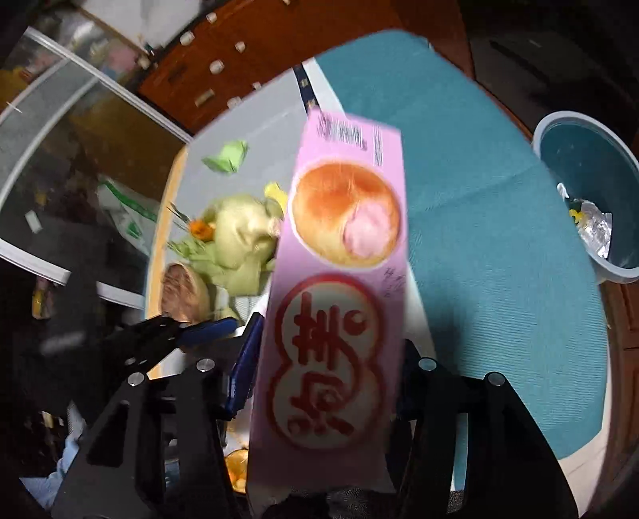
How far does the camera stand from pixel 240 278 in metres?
0.204

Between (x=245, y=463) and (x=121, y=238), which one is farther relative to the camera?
(x=121, y=238)

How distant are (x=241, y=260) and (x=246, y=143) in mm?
234

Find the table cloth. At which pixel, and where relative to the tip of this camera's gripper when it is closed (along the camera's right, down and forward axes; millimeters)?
[479,259], offset (111, -35, 13)

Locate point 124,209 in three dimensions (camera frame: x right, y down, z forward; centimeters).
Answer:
(-89.2, -22.3, 87.1)

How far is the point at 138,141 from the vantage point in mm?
953

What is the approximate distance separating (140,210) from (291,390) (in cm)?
112.4

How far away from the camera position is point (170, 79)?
2.554 ft

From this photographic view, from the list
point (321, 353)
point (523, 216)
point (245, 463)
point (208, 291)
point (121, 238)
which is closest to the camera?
point (321, 353)

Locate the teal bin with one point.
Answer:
(591,192)

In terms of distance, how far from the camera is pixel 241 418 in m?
0.190

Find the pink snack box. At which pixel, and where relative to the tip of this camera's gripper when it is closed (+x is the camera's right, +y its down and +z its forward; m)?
(339, 288), offset (0.006, -0.028, -0.058)

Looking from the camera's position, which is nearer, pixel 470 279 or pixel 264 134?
pixel 470 279

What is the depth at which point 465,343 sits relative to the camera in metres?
0.131

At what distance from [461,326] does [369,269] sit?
10.8cm

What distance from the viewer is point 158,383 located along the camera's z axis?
0.206 ft

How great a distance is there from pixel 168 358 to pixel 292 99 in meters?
0.428

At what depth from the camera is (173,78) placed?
783 millimetres

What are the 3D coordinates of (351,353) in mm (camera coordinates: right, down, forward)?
(10, 27, 65)

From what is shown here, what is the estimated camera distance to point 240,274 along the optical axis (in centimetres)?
20.1
